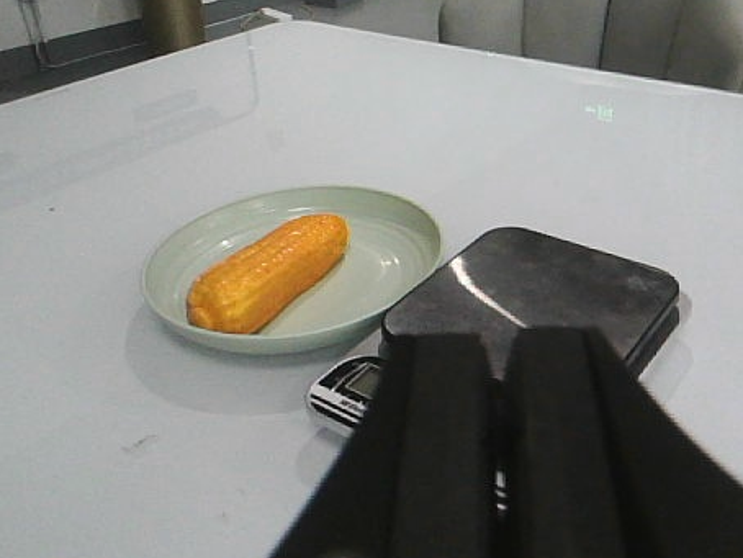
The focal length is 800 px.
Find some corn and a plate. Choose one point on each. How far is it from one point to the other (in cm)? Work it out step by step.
Corn: at (249, 287), depth ≈ 48.3 cm
Plate: at (395, 239), depth ≈ 59.0 cm
Offset in the image plane ≈ 7.8 cm
Depth offset = 59.0 − 48.3 = 10.7 cm
Total distance = √(offset in the image plane² + depth offset²) = √(7.8² + 10.7²) = 13.2 cm
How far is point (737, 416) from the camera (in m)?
0.431
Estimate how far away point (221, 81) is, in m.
0.971
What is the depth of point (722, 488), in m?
0.073
